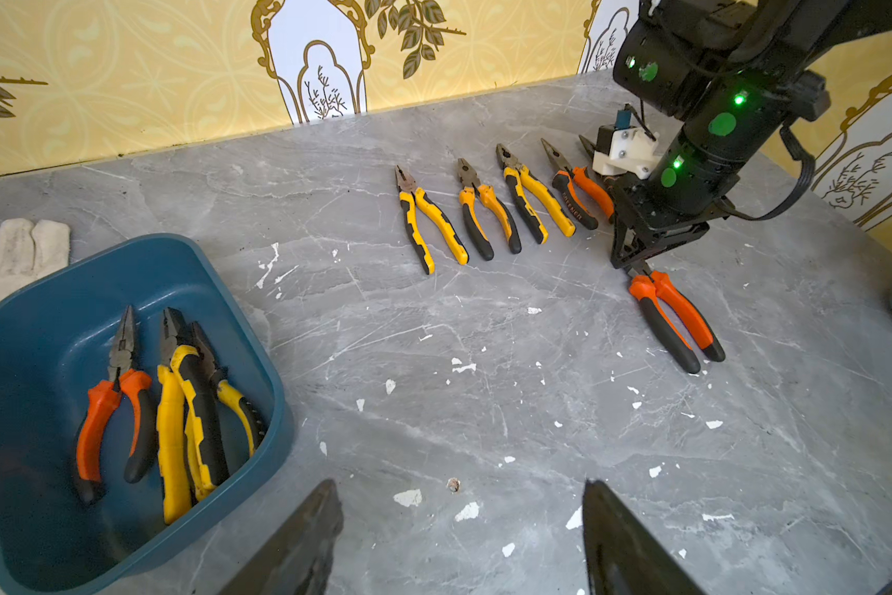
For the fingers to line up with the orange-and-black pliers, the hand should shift 23 centimeters to the right.
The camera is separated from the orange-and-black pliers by 37 centimeters.
